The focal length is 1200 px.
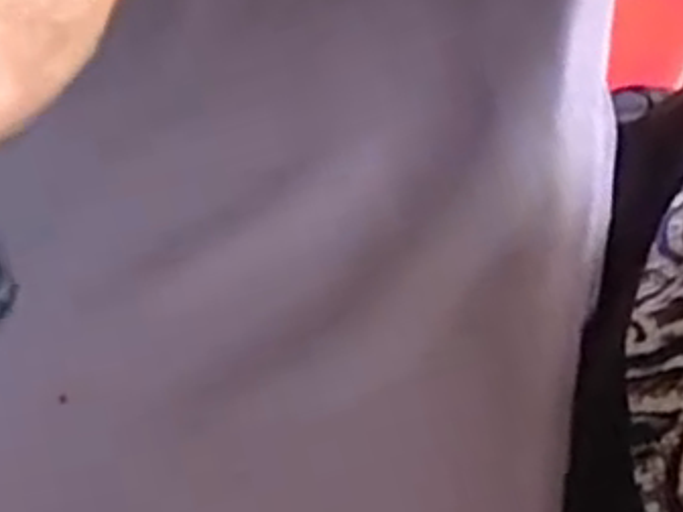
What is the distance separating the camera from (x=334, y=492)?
0.31 metres

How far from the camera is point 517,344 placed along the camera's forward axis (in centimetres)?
32.1

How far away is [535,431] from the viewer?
315mm

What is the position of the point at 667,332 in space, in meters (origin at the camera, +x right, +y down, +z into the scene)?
(0.092, 0.022, 0.339)

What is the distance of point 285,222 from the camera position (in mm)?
349

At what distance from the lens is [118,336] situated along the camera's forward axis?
1.098 feet

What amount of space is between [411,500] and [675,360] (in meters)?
0.09

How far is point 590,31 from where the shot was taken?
0.38 metres

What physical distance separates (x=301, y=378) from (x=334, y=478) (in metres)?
0.03

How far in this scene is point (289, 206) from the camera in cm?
35.2

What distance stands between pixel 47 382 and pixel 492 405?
4.84 inches

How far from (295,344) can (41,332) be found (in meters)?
0.07

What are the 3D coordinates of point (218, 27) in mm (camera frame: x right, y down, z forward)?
(-39, -73, 383)

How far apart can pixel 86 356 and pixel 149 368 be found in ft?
0.06

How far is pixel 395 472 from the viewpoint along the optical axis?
31.3 centimetres

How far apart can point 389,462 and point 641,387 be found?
0.08 metres

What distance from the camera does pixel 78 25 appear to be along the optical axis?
296 millimetres

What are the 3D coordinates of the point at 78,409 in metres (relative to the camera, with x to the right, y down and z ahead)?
(-0.072, 0.042, 0.328)
